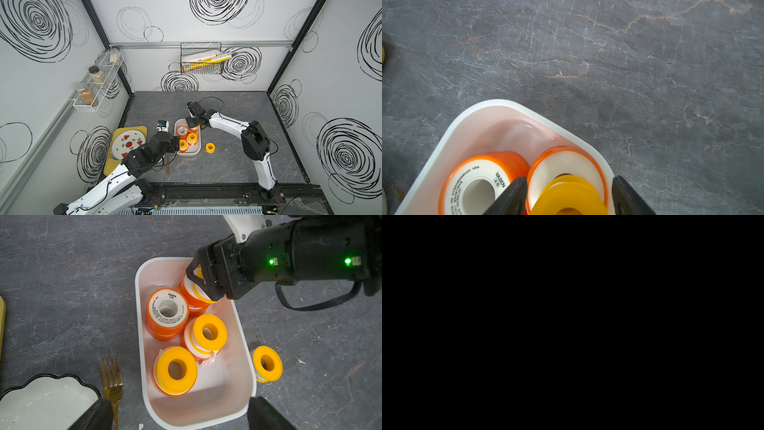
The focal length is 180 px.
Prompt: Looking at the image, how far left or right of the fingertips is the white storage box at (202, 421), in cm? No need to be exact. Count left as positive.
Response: -3

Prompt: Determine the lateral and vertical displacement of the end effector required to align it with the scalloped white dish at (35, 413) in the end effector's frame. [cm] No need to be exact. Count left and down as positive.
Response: [+19, +14]

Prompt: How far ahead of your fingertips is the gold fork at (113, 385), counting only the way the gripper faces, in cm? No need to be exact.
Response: 13

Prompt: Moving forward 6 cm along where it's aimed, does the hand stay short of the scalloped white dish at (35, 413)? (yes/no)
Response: Yes

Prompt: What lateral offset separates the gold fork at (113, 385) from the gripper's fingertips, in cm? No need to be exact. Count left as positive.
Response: +10

